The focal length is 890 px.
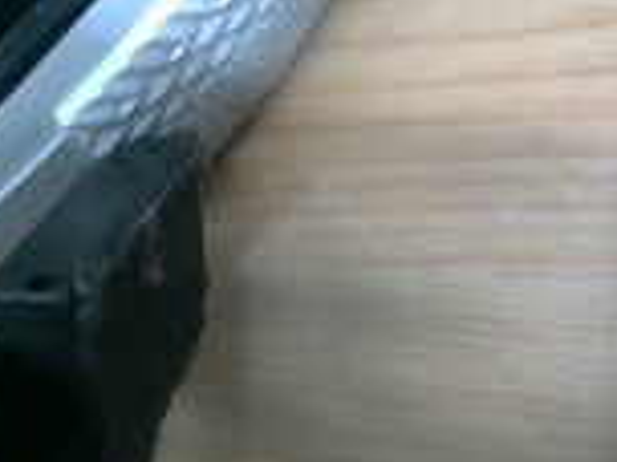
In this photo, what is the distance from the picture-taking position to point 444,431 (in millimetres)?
106

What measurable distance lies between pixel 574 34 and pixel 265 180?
0.050 meters

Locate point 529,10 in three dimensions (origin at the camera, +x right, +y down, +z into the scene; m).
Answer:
(0.033, -0.033, 0.127)

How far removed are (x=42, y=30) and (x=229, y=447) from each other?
53 mm

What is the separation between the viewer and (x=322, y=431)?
10.7 cm

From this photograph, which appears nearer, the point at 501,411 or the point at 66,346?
the point at 66,346

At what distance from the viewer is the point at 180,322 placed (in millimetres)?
87

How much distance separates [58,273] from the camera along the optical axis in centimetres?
7.0

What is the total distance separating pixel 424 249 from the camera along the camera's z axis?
11.4 cm

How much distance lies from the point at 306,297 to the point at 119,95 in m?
0.036

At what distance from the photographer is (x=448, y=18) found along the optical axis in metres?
0.127

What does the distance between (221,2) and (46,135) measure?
1.04 inches

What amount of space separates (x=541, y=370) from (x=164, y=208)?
52mm

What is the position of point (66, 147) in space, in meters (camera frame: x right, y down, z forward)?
(-0.024, -0.009, 0.092)

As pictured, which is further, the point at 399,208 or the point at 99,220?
the point at 399,208

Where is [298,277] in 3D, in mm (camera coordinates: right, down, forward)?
(-1, 6, 114)

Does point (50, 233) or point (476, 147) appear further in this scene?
point (476, 147)

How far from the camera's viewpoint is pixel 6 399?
71 millimetres

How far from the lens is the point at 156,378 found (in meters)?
0.081

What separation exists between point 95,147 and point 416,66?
53mm

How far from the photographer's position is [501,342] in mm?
109
